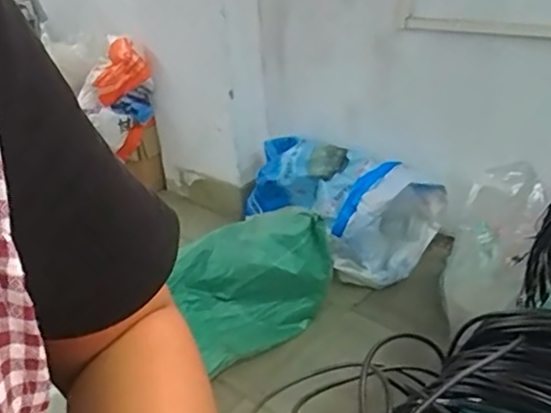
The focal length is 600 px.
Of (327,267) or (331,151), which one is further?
(331,151)

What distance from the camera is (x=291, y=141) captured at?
5.897 ft

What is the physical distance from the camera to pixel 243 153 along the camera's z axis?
6.392 ft

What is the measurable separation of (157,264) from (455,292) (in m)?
1.186

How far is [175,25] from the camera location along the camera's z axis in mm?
1905

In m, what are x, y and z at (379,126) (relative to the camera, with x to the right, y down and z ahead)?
(0.297, -0.227, 1.712)

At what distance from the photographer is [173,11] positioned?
188.5 centimetres

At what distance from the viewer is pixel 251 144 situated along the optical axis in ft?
6.305

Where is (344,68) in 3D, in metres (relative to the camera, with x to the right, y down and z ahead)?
(0.199, -0.402, 1.744)

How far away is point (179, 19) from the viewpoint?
188.9 cm

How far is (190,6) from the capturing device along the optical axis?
1.852m

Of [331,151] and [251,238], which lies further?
[331,151]

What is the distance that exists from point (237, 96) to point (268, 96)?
4.83 inches

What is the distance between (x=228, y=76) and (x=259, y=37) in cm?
15.3

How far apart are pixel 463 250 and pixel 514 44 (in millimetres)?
464

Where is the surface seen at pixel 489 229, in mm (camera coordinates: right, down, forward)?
(469, 51, 1331)

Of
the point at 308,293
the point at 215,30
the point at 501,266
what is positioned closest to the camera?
the point at 501,266

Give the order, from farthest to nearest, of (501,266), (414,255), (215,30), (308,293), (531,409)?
(215,30) → (414,255) → (308,293) → (501,266) → (531,409)

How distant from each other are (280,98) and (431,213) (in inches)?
25.14

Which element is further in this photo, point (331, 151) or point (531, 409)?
point (331, 151)

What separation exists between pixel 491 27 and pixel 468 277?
1.843ft

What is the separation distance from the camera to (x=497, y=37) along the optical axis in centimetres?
136.0

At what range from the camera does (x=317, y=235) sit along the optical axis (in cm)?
141.9
